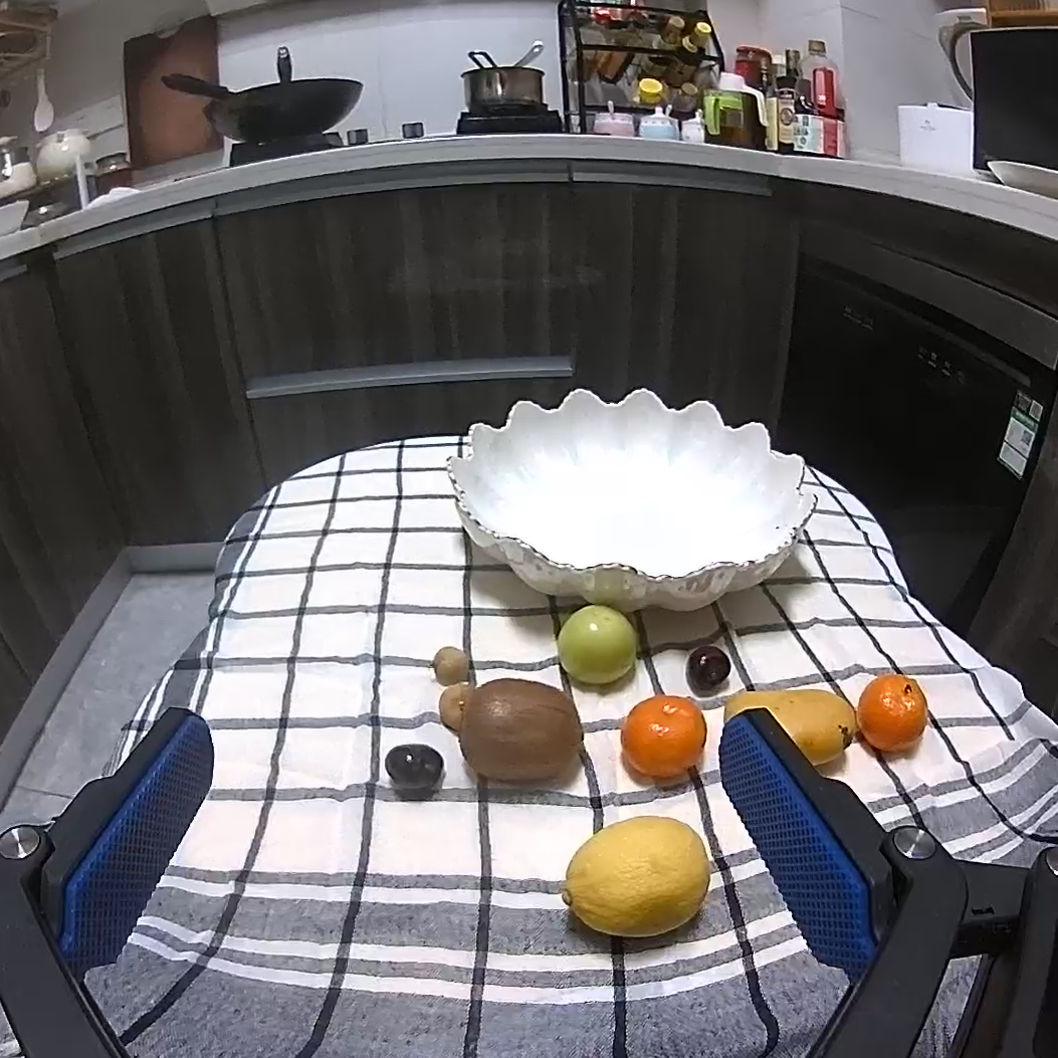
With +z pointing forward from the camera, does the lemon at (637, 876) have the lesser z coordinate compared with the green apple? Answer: yes
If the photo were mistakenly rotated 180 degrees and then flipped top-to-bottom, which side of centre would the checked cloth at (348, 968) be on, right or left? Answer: right
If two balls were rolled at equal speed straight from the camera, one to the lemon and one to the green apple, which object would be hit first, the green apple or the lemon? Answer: the lemon
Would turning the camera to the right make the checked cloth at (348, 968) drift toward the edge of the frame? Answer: yes
